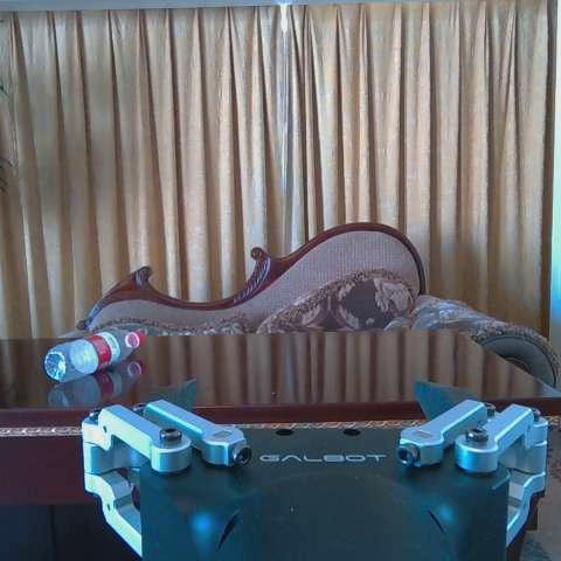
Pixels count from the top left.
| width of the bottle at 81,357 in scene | 5.8cm |
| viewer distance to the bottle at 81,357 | 75.8cm |
